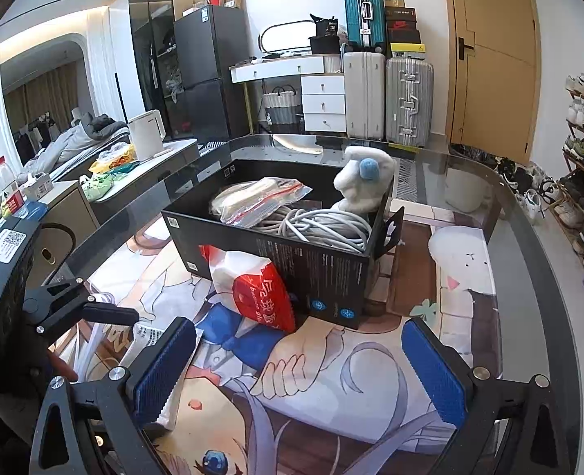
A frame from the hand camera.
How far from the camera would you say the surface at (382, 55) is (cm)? Approximately 136.1 cm
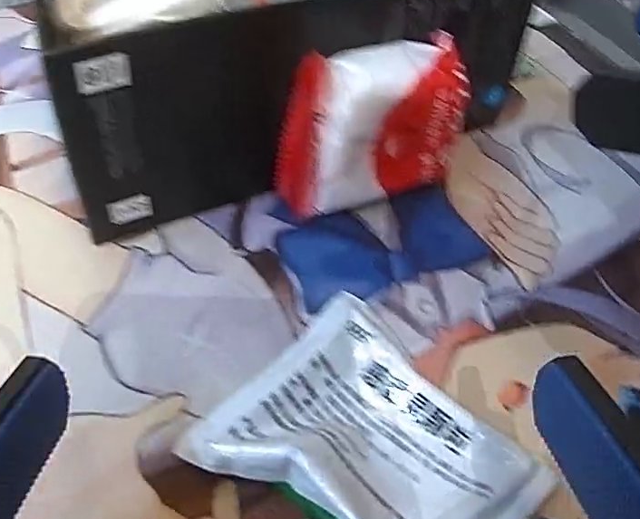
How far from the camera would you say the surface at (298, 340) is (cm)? Approximately 15.9 cm
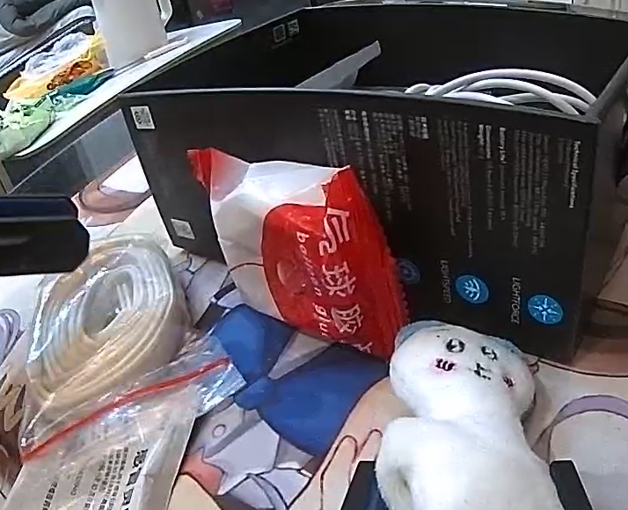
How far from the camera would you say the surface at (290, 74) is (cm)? Approximately 26.7 cm
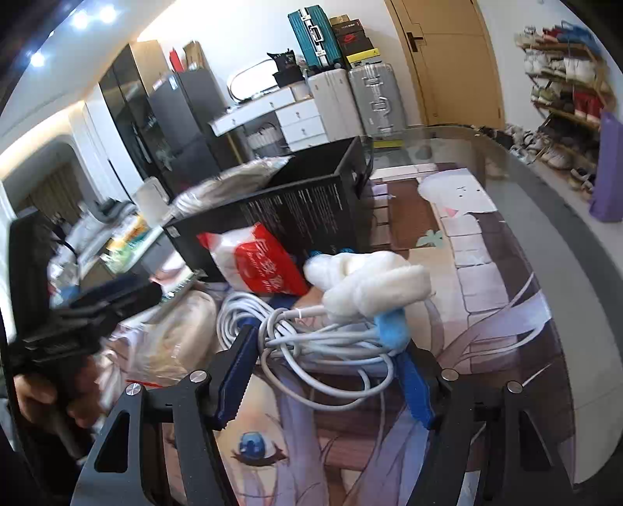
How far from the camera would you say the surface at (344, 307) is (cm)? Approximately 10.0 cm
